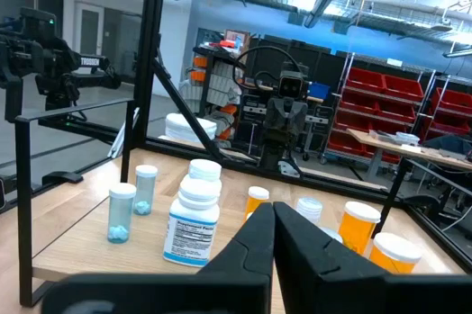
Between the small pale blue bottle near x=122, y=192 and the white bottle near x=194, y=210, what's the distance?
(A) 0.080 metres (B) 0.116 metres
(A)
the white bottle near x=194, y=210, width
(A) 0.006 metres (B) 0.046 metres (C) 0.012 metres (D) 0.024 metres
(B)
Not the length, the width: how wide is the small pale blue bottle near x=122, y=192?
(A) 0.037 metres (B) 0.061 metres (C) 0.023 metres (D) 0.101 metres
(C)
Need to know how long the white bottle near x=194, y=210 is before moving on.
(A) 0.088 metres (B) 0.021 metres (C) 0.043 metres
(A)
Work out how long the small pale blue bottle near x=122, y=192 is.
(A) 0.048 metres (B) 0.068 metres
(B)
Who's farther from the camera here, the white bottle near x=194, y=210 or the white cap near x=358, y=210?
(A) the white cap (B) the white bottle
(A)
